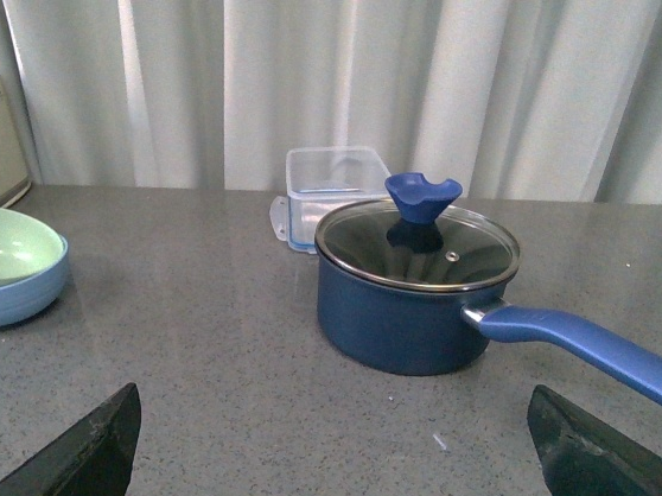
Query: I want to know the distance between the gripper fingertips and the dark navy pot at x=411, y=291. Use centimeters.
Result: Measured at the fingertips, my distance to the dark navy pot at x=411, y=291 is 25.5cm.
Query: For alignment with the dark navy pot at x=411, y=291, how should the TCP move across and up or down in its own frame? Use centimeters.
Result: To center the dark navy pot at x=411, y=291 on the tool axis, the gripper moves 8.1cm right and 10.1cm down.
